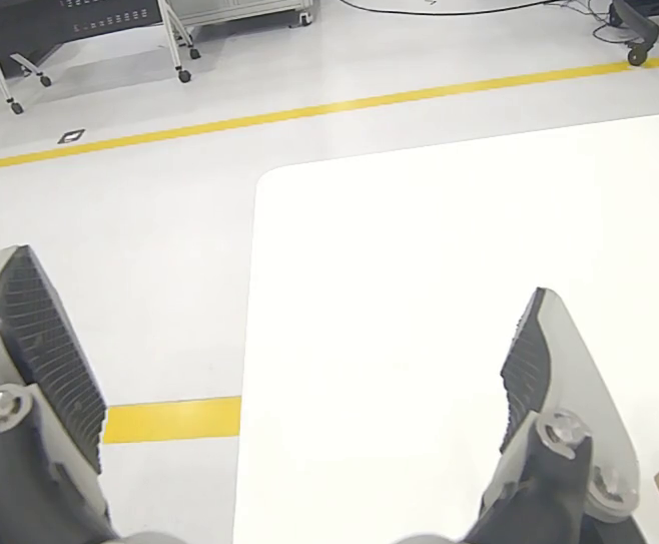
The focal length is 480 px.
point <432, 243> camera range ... 401mm
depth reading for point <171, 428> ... 1184mm
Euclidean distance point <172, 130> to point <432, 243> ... 2200mm
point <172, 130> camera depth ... 2311mm
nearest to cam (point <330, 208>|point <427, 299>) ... point <427, 299>
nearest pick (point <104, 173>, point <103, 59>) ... point <104, 173>
